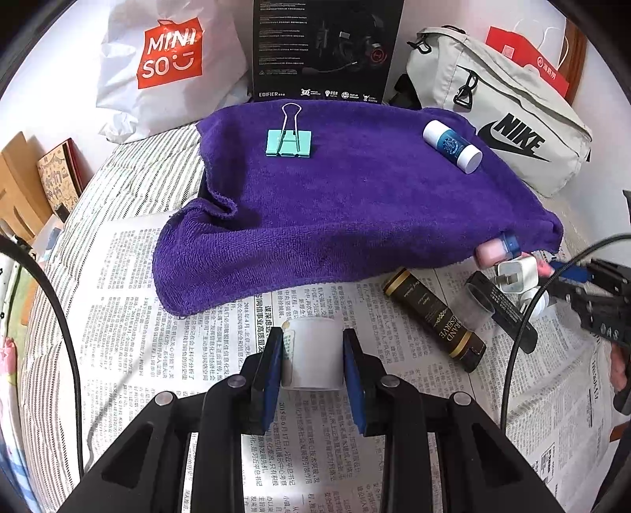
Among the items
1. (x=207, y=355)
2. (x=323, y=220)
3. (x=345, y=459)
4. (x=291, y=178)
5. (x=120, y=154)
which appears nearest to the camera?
(x=345, y=459)

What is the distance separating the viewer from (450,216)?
0.597 feet

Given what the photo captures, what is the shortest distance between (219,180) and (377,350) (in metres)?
0.148

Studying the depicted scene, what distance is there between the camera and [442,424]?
5.9 centimetres

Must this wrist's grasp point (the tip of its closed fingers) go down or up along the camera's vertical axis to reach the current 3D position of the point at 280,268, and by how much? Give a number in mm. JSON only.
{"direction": "up", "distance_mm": 38}

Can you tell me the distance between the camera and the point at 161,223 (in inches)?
6.33

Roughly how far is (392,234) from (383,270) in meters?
0.028

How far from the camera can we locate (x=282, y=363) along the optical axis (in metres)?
0.098

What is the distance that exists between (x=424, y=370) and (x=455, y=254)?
82 mm

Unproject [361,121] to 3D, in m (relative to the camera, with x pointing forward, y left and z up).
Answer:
(0.245, -0.059, 0.183)

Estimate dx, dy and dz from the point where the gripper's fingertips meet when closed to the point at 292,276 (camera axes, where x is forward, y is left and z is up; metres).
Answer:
(0.004, 0.010, 0.033)

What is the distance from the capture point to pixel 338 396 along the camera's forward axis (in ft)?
0.360

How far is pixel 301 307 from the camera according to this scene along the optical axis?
5.37 inches

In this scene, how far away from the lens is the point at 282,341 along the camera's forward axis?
0.104m

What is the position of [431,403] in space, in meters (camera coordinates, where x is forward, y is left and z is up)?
(0.067, -0.041, -0.044)

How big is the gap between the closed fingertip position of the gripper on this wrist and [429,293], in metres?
0.075

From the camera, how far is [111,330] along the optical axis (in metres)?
0.114

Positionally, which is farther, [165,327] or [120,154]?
[120,154]

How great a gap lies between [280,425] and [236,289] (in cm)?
7.6

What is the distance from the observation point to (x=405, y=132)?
255 millimetres

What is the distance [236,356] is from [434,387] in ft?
0.362

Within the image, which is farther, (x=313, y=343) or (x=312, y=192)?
(x=312, y=192)

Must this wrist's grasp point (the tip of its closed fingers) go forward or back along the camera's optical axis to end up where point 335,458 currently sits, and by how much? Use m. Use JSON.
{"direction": "back", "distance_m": 0.040}

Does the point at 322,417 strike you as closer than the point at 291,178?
Yes

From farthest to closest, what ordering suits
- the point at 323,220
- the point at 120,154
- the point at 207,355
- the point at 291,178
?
the point at 120,154 → the point at 291,178 → the point at 323,220 → the point at 207,355

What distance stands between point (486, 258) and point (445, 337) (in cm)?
7.4

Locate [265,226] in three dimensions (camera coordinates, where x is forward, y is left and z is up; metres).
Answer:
(0.159, 0.031, 0.032)
